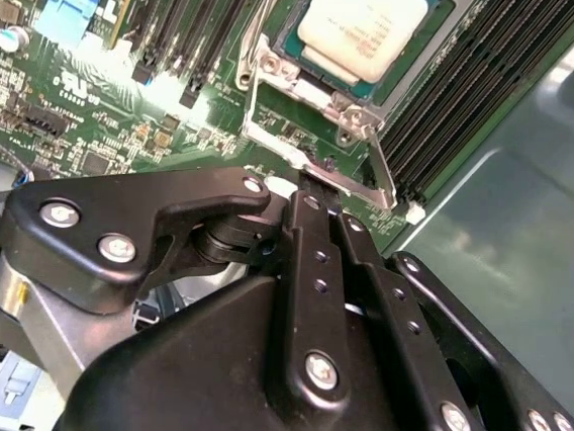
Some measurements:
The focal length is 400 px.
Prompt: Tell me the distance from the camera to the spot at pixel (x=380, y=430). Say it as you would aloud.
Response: seven centimetres

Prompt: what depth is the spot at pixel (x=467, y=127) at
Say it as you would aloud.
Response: twenty centimetres

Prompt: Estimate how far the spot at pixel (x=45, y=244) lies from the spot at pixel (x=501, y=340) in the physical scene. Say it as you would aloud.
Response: sixteen centimetres

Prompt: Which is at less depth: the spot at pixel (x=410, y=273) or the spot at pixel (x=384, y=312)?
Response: the spot at pixel (x=384, y=312)

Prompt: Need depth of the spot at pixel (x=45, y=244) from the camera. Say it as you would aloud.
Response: six centimetres

